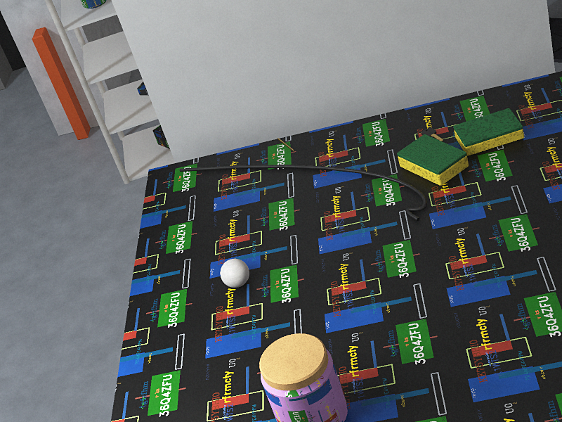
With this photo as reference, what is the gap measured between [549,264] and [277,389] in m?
0.432

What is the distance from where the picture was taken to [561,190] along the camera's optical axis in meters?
1.482

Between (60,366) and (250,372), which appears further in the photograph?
(60,366)

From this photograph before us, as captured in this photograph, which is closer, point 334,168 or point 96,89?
point 334,168

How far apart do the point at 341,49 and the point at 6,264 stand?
4.590ft

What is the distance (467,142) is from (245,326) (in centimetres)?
47.0

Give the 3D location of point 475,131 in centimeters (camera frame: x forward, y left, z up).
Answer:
(161.7, -31.0, 12.7)

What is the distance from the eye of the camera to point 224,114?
2.038 meters

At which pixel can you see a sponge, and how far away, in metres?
(433, 160), 1.579 metres

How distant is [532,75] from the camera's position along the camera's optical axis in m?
2.000

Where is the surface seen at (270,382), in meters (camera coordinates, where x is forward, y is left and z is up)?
(1.181, 0.013, -0.199)

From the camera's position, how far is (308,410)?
46.83 inches

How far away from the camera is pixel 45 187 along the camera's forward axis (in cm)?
320.7

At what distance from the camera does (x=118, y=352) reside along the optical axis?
248.4 centimetres

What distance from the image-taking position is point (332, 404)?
120.6cm

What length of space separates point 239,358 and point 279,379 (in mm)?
213

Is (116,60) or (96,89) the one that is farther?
(96,89)

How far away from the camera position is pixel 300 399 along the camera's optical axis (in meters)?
1.178
